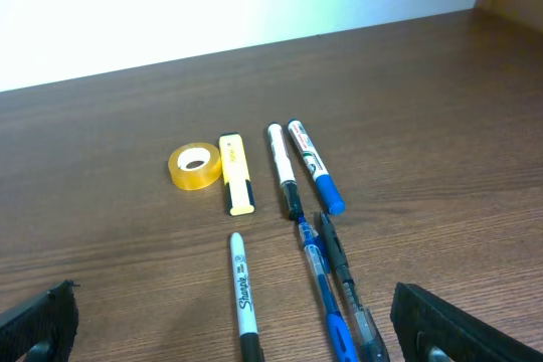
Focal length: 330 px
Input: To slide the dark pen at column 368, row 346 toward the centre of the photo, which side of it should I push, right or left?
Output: right
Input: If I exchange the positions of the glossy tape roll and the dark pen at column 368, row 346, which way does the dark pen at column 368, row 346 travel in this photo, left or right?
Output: left
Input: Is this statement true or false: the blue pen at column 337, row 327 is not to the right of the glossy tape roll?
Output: false
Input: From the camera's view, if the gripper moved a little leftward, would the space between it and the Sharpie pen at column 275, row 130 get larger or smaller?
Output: larger
